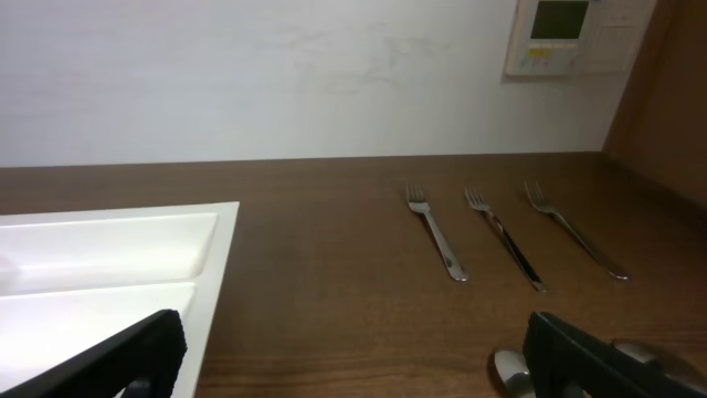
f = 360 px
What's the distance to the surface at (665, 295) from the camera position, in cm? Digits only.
34.3
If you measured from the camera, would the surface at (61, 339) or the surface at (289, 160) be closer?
surface at (61, 339)
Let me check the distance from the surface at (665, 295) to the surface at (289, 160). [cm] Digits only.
51.0
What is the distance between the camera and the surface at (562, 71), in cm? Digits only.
59.8
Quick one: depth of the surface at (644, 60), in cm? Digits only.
59.6
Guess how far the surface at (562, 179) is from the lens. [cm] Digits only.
56.1
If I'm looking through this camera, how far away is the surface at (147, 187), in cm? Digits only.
52.5
